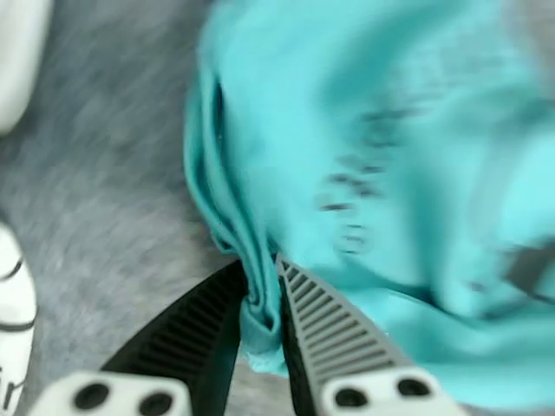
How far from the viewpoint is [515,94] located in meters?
0.121

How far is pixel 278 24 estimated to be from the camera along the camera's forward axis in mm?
115

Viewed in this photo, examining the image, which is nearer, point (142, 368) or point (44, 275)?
point (142, 368)

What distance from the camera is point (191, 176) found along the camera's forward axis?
0.419ft

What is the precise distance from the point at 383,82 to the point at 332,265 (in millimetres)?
61

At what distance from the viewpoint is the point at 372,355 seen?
83mm

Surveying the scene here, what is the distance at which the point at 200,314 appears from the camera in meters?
0.099

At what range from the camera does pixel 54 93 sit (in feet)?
0.423

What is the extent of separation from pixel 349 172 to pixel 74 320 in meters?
0.120

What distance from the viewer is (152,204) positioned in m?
0.143

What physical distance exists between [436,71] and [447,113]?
0.044ft

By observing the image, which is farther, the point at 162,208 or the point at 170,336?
the point at 162,208

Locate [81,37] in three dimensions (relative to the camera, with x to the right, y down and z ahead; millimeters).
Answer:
(-59, -52, 124)

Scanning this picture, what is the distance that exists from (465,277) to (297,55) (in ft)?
0.292

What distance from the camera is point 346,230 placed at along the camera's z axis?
13.3cm

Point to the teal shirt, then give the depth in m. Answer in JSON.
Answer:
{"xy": [364, 155], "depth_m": 0.128}

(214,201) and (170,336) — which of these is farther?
(214,201)

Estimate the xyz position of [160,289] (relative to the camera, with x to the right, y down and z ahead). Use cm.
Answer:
(-4.3, 3.3, 15.4)
